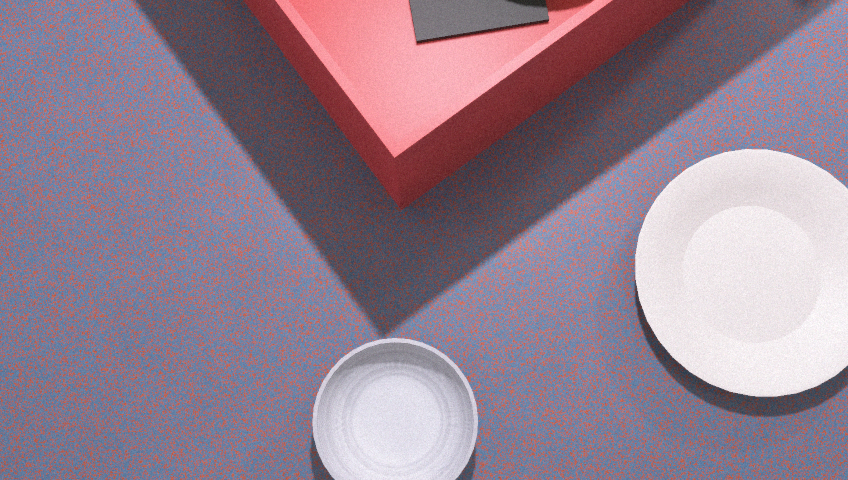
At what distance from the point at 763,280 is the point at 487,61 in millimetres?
267

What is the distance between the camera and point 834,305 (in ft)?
2.479

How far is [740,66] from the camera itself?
2.605 feet

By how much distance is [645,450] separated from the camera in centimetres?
74.9

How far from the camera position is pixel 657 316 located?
745 mm

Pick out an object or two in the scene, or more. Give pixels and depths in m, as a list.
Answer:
- plate (749, 272): 0.765 m

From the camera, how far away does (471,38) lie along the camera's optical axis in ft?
2.608

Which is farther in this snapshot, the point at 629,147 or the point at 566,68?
the point at 629,147

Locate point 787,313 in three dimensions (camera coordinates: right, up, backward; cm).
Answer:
(27.0, -5.5, -76.0)

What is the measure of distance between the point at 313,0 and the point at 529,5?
169 millimetres

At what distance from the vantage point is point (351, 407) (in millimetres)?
748

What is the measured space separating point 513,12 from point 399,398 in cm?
30.8

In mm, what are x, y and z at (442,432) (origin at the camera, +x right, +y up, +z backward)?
(13, -140, -745)

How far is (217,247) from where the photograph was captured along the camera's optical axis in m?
0.773

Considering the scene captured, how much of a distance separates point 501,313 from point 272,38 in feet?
0.909

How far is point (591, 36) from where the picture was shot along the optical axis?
677 millimetres

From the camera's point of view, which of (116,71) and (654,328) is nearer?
(654,328)
